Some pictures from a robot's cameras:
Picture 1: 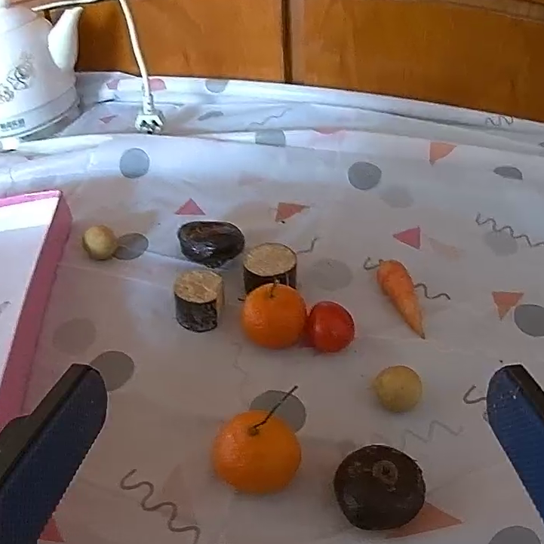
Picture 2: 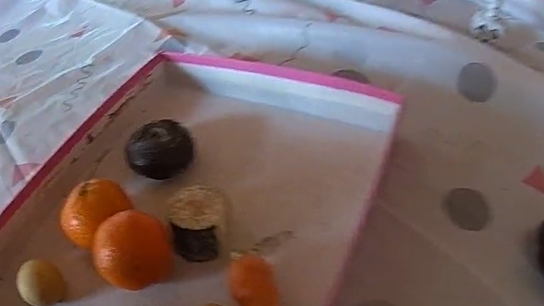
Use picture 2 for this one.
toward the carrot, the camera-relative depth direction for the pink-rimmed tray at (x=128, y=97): closer
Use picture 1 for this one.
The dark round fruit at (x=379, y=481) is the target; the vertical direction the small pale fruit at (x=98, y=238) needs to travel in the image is down.
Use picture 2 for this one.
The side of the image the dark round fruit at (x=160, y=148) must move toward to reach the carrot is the right.
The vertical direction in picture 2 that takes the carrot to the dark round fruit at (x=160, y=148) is up.
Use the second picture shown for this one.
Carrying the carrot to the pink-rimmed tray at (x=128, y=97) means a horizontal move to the left in the frame.
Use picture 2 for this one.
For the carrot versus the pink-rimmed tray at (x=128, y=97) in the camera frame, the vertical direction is down.
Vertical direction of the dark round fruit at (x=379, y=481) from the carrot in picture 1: down
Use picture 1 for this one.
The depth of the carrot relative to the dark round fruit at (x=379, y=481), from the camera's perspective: farther.
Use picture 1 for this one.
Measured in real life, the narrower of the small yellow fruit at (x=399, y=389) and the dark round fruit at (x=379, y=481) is the small yellow fruit.
